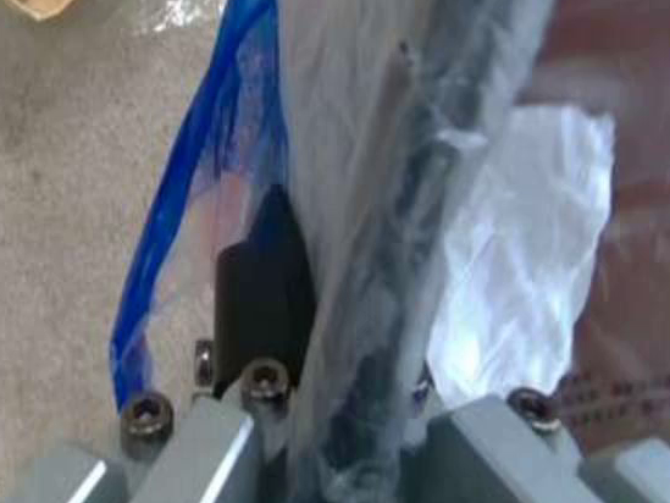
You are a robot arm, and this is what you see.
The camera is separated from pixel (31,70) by 378 mm.
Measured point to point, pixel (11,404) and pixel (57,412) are 32 mm apart.
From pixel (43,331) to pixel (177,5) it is 202 mm.
